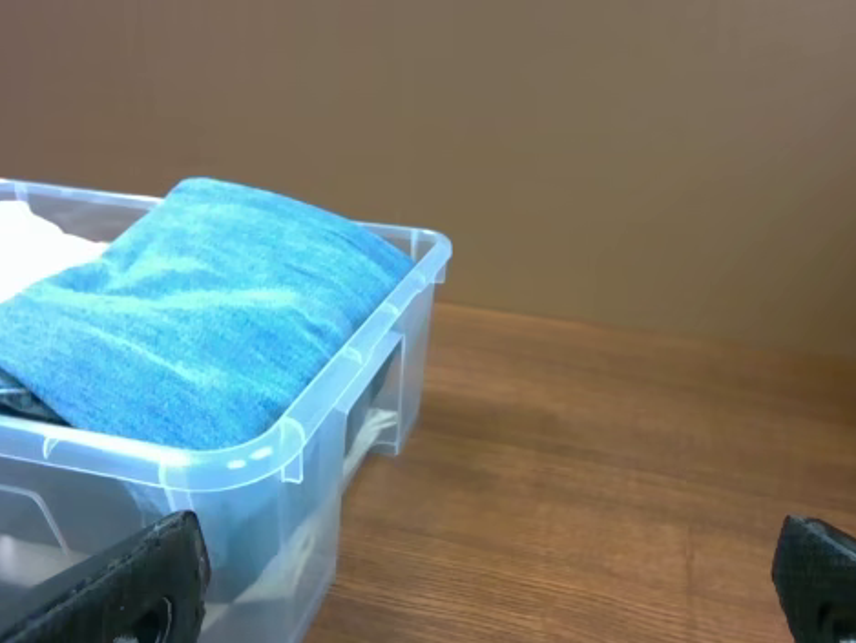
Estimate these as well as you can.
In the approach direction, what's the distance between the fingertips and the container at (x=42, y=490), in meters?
roughly 0.101 meters
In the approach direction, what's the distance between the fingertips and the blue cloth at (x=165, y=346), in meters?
roughly 0.176 meters
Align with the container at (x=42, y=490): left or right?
left
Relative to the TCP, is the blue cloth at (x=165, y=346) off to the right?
no
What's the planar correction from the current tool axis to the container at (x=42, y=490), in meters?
0.174 meters left, 0.075 meters down
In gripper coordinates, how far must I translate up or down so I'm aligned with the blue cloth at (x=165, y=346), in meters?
0.052 meters down
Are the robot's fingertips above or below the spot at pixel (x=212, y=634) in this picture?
above
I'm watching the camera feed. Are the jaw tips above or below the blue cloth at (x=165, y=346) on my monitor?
below
